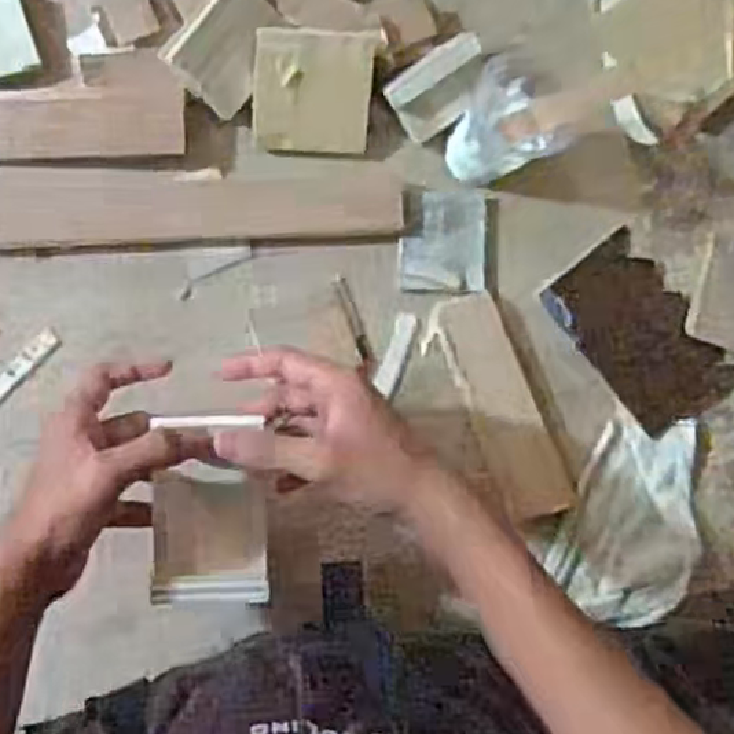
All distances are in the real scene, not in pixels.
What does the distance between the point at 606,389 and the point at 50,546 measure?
1.352 feet

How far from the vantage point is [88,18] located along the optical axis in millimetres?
662

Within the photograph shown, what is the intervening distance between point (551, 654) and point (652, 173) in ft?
1.325

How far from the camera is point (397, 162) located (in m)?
0.677

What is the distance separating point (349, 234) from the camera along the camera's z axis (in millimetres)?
678

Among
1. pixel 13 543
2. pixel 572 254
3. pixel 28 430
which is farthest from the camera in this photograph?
pixel 572 254

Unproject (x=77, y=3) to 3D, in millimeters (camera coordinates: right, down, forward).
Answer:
(-215, -272, 664)

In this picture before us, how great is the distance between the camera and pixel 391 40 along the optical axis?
0.671 meters

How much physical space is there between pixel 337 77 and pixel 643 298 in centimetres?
27.6

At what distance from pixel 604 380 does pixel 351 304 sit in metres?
0.189

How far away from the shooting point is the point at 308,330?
665mm

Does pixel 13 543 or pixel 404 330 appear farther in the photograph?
pixel 404 330

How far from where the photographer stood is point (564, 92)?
0.717 meters

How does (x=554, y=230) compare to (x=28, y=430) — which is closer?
(x=28, y=430)

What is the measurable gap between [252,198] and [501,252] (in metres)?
0.186

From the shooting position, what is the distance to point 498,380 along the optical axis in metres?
0.683

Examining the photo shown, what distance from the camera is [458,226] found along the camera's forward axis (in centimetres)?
68.3

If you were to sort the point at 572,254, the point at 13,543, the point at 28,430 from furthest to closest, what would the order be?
1. the point at 572,254
2. the point at 28,430
3. the point at 13,543

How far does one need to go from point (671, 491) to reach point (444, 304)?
0.678 feet

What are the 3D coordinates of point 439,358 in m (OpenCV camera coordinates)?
(0.050, -0.007, 0.679)

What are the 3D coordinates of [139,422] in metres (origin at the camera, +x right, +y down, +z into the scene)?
(-0.137, 0.033, 0.551)

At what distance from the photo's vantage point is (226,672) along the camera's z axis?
428 millimetres
